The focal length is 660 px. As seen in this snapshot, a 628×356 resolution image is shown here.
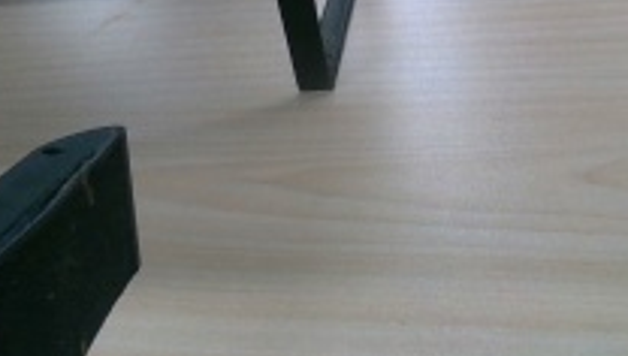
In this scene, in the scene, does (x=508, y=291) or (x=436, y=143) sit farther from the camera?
(x=436, y=143)

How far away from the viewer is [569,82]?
0.624ft

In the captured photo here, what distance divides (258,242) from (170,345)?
0.102ft

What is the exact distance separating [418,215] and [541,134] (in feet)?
0.148

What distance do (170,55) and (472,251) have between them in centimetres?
14.4

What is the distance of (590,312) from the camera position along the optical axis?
0.131 m

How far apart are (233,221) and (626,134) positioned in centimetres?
10.5

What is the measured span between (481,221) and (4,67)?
194mm

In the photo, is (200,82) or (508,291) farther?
(200,82)

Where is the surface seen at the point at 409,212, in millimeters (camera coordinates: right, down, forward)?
(23, 8, 160)

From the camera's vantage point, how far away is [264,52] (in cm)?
23.4

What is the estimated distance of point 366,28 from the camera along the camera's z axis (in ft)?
0.768

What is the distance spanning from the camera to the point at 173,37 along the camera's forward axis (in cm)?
25.3

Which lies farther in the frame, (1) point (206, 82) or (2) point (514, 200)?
(1) point (206, 82)

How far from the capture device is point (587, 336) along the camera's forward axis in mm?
127

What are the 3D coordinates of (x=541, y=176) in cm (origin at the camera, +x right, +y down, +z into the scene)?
(5.7, 0.0, 16.2)

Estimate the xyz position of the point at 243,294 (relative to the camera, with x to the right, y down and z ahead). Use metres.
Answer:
(-0.015, 0.025, 0.150)

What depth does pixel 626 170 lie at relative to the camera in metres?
0.159

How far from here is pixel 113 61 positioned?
0.805ft

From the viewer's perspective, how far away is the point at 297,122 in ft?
0.645
